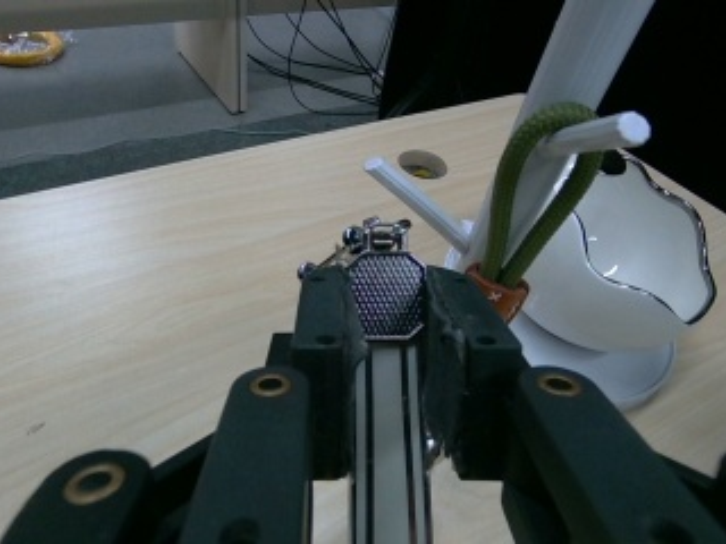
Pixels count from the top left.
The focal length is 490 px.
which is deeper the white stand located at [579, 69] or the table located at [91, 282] the table
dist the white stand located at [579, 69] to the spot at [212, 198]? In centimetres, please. 32.2 centimetres
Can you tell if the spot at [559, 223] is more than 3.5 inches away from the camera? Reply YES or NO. YES
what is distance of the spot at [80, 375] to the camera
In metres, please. 0.271 metres
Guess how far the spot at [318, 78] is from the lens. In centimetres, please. 199.8 centimetres
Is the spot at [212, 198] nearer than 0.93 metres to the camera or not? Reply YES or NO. YES
